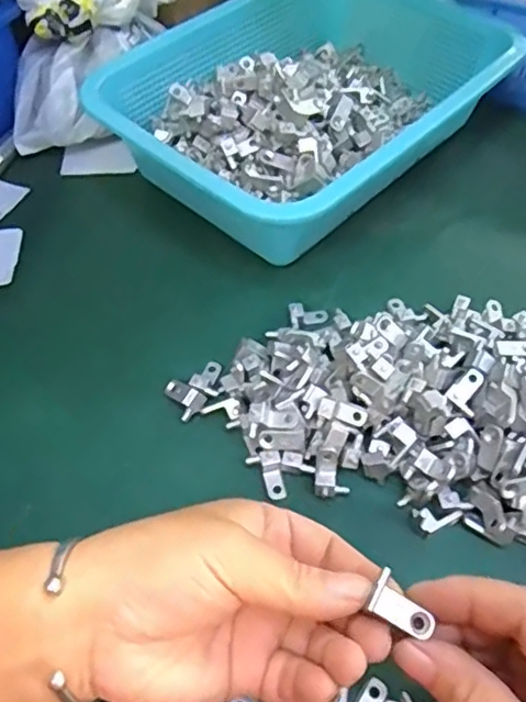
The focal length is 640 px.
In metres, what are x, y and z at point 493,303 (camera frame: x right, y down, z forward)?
(0.133, -0.027, 0.368)

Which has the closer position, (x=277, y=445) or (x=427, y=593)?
(x=427, y=593)

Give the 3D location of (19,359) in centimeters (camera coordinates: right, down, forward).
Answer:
(-14.2, 0.5, 37.8)

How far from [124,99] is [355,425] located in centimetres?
26.2

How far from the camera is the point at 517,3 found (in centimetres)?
44.0

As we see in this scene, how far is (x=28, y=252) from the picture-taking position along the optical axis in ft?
1.37

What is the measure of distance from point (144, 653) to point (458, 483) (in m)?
0.17

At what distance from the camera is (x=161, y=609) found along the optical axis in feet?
0.73

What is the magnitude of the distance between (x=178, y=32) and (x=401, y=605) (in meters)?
0.39

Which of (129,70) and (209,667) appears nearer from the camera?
(209,667)

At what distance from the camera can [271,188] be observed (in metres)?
0.36

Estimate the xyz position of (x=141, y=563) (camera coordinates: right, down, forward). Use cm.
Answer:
(-4.3, 7.4, 22.8)

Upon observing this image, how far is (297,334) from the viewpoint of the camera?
1.178 ft

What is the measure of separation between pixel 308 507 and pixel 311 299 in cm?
13.1

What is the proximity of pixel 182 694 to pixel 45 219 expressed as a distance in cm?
31.3

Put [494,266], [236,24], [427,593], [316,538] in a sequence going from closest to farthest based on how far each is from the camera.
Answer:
[427,593]
[316,538]
[494,266]
[236,24]

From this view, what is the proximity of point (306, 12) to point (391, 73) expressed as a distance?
0.264ft

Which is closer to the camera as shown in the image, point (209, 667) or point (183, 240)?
point (209, 667)

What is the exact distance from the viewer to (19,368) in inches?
14.74

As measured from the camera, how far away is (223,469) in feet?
1.06

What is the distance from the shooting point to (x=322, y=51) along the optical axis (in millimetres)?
505

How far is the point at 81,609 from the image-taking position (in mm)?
227

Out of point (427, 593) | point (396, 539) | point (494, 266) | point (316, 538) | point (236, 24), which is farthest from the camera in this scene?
point (236, 24)
